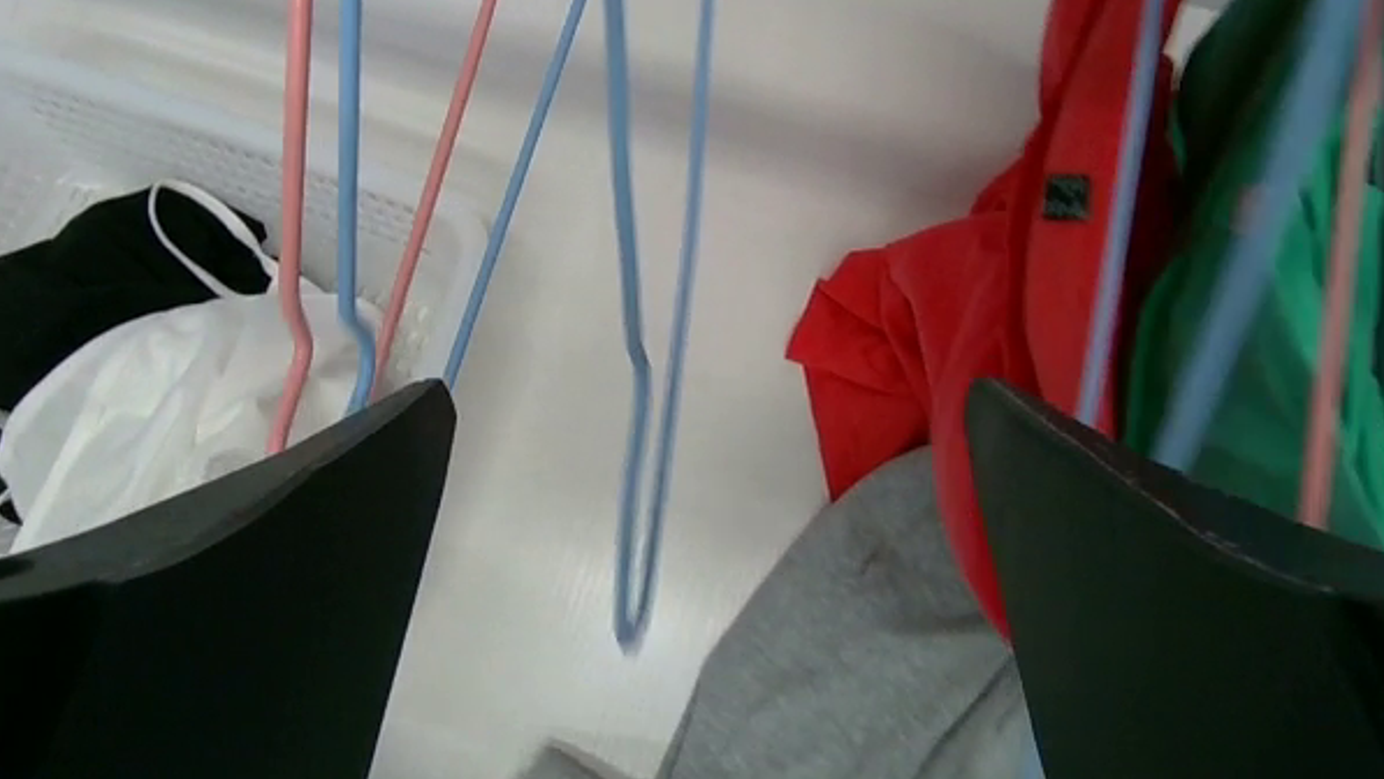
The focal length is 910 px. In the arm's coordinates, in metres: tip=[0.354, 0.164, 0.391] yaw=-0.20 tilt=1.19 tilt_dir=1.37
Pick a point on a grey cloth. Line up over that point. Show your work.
Grey cloth: pixel (856, 708)
Going straight down, the gripper lands at: (712, 528)
Offset right in the picture ≈ 0.077 m
Offset up in the picture ≈ -0.095 m
Picture right, in the arm's axes = (cos(yaw), sin(yaw)) = (cos(-0.20), sin(-0.20)) = (0.980, -0.199)
Picture up, in the arm's axes = (-sin(yaw), cos(yaw)) = (0.199, 0.980)
Move = offset right · picture right + offset up · picture up = 0.077 · (0.980, -0.199) + (-0.095) · (0.199, 0.980) = (0.057, -0.108) m
Goal = tip + move = (0.354, 0.164) + (0.057, -0.108) = (0.411, 0.056) m
Length of the move = √(0.057² + (-0.108)²) = 0.122 m
Lined up to begin with (within 0.02 m)? 0.122 ≥ 0.02, so no
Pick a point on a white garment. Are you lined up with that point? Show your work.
White garment: pixel (161, 406)
Going straight down, the gripper lands at: (712, 528)
Offset right in the picture ≈ -0.251 m
Offset up in the picture ≈ 0.046 m
Picture right, in the arm's axes = (cos(yaw), sin(yaw)) = (cos(-0.20), sin(-0.20)) = (0.980, -0.199)
Picture up, in the arm's axes = (-sin(yaw), cos(yaw)) = (0.199, 0.980)
Move = offset right · picture right + offset up · picture up = -0.251 · (0.980, -0.199) + 0.046 · (0.199, 0.980) = (-0.237, 0.095) m
Goal = tip + move = (0.354, 0.164) + (-0.237, 0.095) = (0.117, 0.259) m
Length of the move = √((-0.237)² + 0.095²) = 0.255 m
Lined up (within 0.02 m)? 0.255 ≥ 0.02, so no
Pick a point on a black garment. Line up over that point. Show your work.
Black garment: pixel (63, 290)
Going straight down, the gripper lands at: (712, 528)
Offset right in the picture ≈ -0.325 m
Offset up in the picture ≈ 0.109 m
Picture right, in the arm's axes = (cos(yaw), sin(yaw)) = (cos(-0.20), sin(-0.20)) = (0.980, -0.199)
Picture up, in the arm's axes = (-sin(yaw), cos(yaw)) = (0.199, 0.980)
Move = offset right · picture right + offset up · picture up = -0.325 · (0.980, -0.199) + 0.109 · (0.199, 0.980) = (-0.297, 0.171) m
Goal = tip + move = (0.354, 0.164) + (-0.297, 0.171) = (0.057, 0.335) m
Length of the move = √((-0.297)² + 0.171²) = 0.343 m
Lined up to begin with (within 0.02 m)? 0.343 ≥ 0.02, so no
